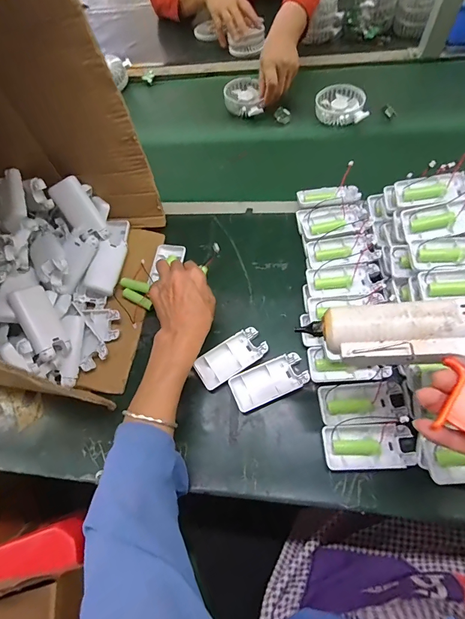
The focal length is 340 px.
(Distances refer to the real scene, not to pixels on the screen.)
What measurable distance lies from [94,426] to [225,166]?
53.7 cm

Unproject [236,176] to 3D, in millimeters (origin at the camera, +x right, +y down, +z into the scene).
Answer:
(7, -273, 697)

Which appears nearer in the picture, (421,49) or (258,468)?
(258,468)

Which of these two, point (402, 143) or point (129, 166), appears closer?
point (129, 166)

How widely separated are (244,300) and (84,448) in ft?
0.93

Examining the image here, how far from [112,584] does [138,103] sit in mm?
862

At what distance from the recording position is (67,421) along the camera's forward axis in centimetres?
43.9

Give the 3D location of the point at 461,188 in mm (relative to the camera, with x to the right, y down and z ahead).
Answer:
(292, -155, 446)

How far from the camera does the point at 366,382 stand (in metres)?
0.41

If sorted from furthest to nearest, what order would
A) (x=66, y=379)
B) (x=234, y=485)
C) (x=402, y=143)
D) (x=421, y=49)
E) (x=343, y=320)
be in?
(x=421, y=49), (x=402, y=143), (x=66, y=379), (x=234, y=485), (x=343, y=320)

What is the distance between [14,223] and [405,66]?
2.622 ft

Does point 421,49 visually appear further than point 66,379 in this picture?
Yes

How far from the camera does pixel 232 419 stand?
422 millimetres

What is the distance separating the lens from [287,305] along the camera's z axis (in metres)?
0.48

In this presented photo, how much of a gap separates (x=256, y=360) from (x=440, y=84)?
71.3 centimetres

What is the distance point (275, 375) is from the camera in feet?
1.44

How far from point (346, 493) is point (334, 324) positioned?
218 mm

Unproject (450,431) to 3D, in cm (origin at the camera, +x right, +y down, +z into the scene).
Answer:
(15.3, 8.6, 24.9)

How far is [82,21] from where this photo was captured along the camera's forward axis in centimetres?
31.6

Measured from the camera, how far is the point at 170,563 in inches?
10.44

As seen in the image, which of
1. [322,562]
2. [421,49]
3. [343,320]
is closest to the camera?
[343,320]

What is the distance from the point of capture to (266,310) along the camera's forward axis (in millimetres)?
487

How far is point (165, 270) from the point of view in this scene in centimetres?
43.9
